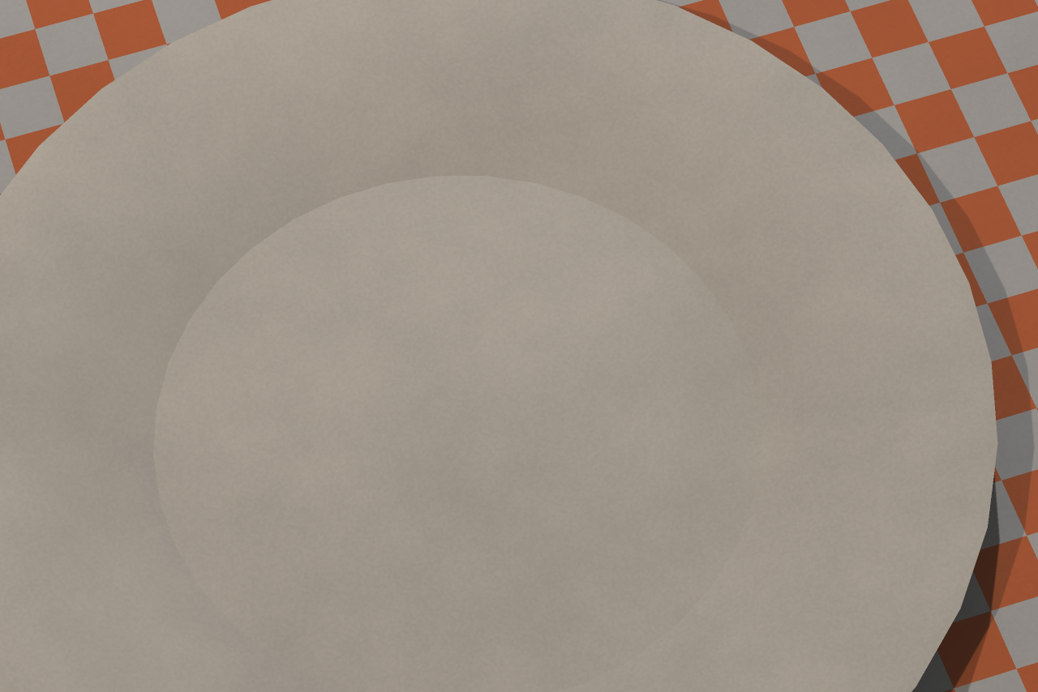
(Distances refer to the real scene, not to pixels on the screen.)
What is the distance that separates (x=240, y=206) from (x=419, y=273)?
0.132 ft

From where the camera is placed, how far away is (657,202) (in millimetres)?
681

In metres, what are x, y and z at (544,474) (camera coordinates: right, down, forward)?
(0.005, 0.026, 0.651)

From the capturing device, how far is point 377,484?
65.1 centimetres

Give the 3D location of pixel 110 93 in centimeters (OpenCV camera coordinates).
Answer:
(-8.5, -5.3, 68.5)

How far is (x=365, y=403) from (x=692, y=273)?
7.3cm

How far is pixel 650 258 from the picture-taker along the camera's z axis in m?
0.68

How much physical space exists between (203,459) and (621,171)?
0.352 ft

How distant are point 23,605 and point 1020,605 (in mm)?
193

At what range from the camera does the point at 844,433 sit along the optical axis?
0.65m

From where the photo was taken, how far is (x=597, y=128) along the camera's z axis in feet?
2.25

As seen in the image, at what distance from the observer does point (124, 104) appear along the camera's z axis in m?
0.69

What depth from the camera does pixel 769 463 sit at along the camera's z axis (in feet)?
2.14

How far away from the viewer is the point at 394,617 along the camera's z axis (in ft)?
2.09

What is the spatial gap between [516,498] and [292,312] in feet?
0.21

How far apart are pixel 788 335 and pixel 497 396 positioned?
6.0 cm

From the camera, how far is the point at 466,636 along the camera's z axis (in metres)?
0.63

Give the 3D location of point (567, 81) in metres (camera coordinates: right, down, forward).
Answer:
(0.010, -0.056, 0.690)
